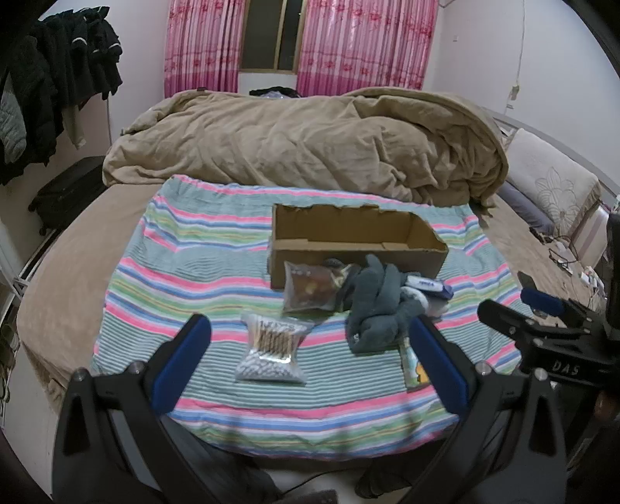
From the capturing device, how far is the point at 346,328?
10.80 inches

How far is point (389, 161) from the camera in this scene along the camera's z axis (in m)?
0.544

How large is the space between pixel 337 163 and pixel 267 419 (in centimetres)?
51.5

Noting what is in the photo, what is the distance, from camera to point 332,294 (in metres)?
0.273

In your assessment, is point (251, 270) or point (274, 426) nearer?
point (274, 426)

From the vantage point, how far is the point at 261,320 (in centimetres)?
24.8

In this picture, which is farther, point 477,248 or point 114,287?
point 477,248

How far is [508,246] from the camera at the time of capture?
60.3cm

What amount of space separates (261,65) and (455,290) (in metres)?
2.983

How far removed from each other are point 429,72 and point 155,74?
10.767 ft

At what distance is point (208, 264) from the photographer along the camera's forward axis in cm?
33.5

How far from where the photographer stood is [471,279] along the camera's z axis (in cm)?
38.9

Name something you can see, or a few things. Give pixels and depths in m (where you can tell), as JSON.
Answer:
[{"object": "crumpled tan duvet", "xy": [310, 135], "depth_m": 0.542}, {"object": "striped cloth", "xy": [186, 271], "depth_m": 0.319}, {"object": "cartoon tissue pack", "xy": [414, 368]}, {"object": "empty open cardboard box", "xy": [357, 236], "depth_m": 0.414}, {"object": "clear snack bag", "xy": [307, 287]}, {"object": "blue-and-white tissue pack", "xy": [428, 288], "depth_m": 0.269}]

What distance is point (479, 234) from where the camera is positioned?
50.7 centimetres

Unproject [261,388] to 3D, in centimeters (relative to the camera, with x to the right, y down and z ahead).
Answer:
(-4.9, 14.3, 21.4)

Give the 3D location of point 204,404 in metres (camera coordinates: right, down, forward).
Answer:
(-0.109, 0.160, 0.193)

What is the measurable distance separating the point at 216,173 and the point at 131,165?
12.92 inches
